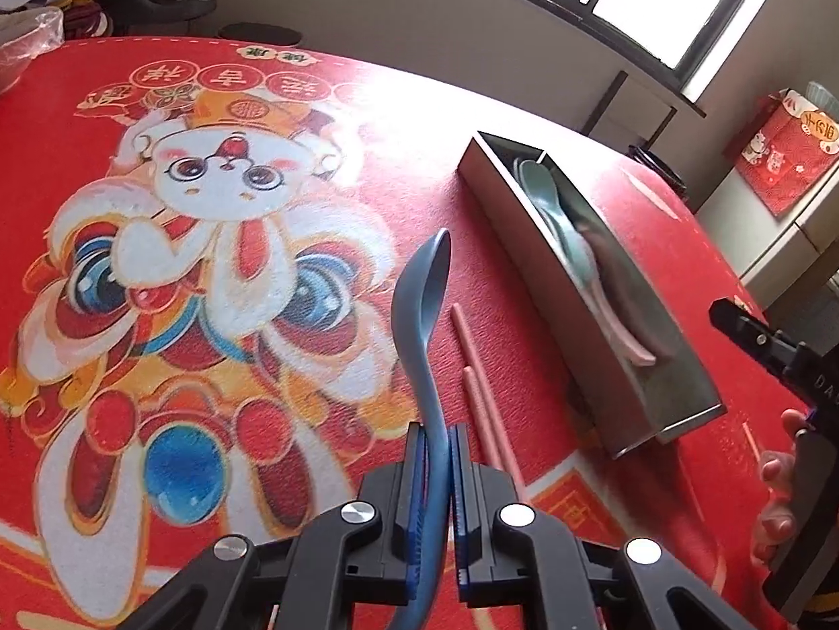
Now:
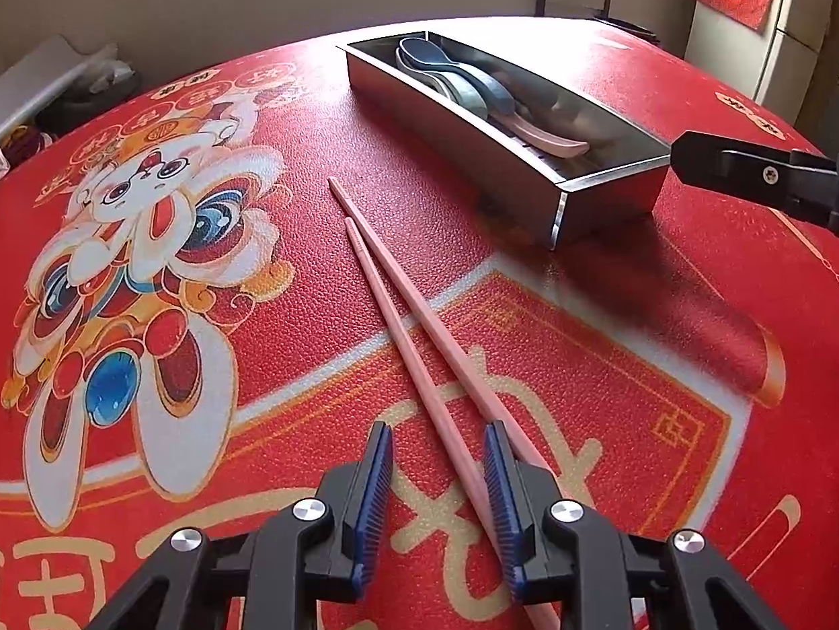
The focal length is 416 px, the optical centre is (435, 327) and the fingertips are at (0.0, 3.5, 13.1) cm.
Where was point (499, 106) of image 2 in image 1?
[596, 283]
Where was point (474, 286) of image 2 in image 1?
[559, 480]
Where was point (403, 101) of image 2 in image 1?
[521, 234]
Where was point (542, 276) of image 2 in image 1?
[602, 482]
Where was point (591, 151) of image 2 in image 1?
[655, 365]
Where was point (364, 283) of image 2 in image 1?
[478, 455]
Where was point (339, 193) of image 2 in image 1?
[462, 330]
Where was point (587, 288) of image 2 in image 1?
[628, 499]
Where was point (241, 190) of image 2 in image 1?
[350, 266]
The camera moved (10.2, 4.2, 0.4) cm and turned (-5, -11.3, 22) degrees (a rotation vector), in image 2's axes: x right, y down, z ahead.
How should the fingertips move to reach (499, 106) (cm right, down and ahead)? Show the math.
Match in image 1: (596, 283)
Lens distortion: noticeable, but triangulation still works here
With the camera's turn undone = (596, 283) rotated by (5, 11.3, -22) degrees = (662, 159)
Parallax in x = 662 - 499 = 163 px
Pixels from centre = 662 - 435 = 227 px
Depth = (focal length * move right - pixels from centre * move ahead) / parallax = (416 * 10.2 - 227 * 0.4) / 163 = (4243.2 - 90.8) / 163 = 4152.4 / 163 = 25.5 cm
Right of the camera ≈ 4.5 cm
Down from the camera ≈ -15.2 cm
From the fingertips = (right, down, depth) - fingertips = (4.5, -15.2, 25.5) - (0.0, 3.5, 13.1) = (4.5, -18.7, 12.4) cm
Is that point where the fingertips would close? no
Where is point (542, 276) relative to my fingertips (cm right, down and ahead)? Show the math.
Match in image 1: (602, 482)
Lens distortion: too large to triangulate
Depth by eye ≈ 17.6 cm
Right of the camera ≈ 4.7 cm
Down from the camera ≈ -2.2 cm
From the fingertips = (right, down, depth) - fingertips = (4.7, -2.2, 17.6) - (0.0, 3.5, 13.1) = (4.7, -5.7, 4.5) cm
Is that point where the fingertips would close? no
